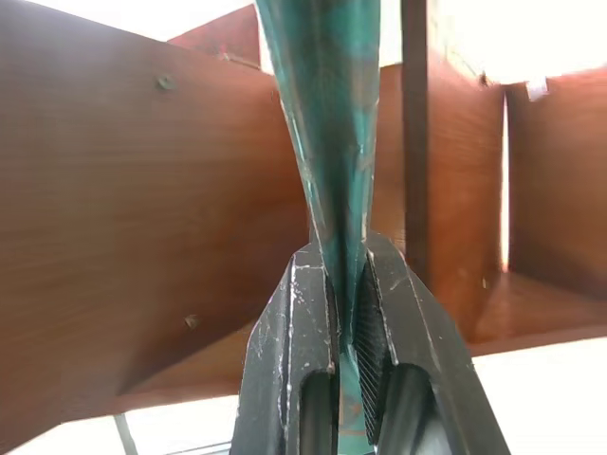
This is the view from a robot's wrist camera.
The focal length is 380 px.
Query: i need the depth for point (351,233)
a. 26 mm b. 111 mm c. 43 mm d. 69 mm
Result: d
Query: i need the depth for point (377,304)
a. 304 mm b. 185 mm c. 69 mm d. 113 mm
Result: c
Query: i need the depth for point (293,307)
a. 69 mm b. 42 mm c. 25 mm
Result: a
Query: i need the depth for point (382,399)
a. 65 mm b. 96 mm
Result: a
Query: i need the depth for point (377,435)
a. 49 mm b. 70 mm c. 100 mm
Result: b
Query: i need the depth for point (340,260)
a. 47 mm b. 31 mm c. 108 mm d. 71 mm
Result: d
